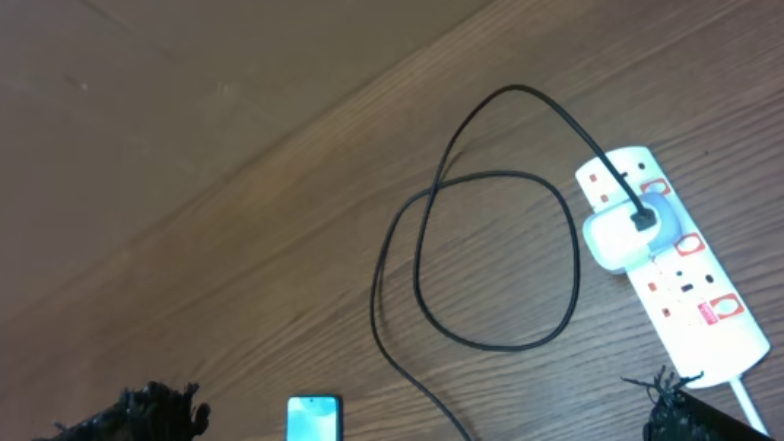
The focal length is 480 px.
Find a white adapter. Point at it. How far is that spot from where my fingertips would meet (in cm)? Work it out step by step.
Where the fingertips would meet: pixel (422, 411), depth: about 9.5 cm
White adapter: pixel (708, 329), depth: about 35.7 cm
Forward = object depth - fingertip depth = 35.7 - 9.5 = 26.2 cm
Right of the fingertips: about 21.7 cm
Down from the fingertips: about 3.5 cm
Total distance = sqrt(forward^2 + right^2 + down^2) = sqrt(26.2^2 + 21.7^2 + 3.5^2) = 34.2 cm
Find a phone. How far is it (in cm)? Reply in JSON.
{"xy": [316, 413], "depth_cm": 52.9}
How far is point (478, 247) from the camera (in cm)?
49.5
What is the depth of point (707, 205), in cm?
40.2
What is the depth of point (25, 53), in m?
0.479
